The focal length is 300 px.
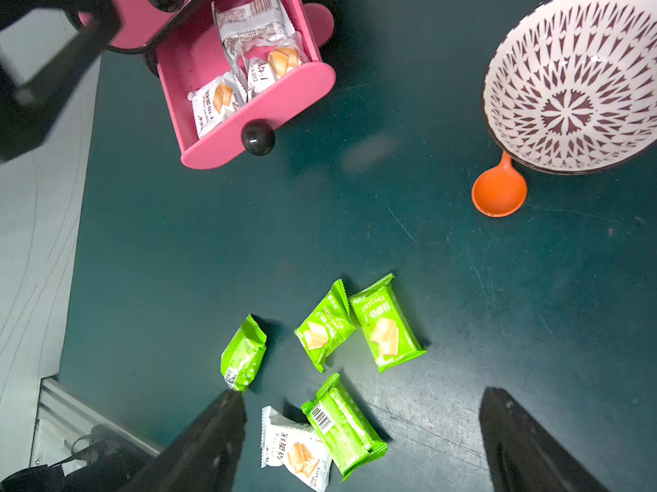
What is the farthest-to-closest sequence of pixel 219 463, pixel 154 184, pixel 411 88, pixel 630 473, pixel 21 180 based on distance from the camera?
pixel 21 180 > pixel 154 184 > pixel 411 88 > pixel 630 473 > pixel 219 463

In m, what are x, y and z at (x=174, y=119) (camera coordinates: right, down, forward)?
(-0.151, -0.117, 0.312)

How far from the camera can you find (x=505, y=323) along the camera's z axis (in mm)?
244

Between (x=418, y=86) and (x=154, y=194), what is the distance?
0.428 metres

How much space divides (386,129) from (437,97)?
57 mm

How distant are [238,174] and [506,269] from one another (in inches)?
13.27

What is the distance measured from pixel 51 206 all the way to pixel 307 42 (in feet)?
2.035

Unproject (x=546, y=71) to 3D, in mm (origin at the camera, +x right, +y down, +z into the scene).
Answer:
(168, -126, 217)

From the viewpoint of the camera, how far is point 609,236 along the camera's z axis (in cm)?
21.4

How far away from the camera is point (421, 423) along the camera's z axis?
272 millimetres

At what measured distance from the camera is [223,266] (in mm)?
414

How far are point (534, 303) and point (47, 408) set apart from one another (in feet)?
2.723

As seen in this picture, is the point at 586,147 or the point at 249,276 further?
the point at 249,276

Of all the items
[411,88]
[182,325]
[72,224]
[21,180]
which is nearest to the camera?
[411,88]

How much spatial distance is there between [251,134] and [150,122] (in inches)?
13.94

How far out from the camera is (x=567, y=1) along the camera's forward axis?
0.635ft

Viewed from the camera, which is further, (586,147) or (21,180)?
(21,180)

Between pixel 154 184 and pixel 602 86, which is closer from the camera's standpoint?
pixel 602 86

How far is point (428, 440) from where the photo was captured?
0.879ft

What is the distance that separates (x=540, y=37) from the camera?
0.209 metres

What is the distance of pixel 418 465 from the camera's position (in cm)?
27.1

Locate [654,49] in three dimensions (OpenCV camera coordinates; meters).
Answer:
(0.214, -0.120, 0.177)

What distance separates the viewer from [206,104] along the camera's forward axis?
0.313m
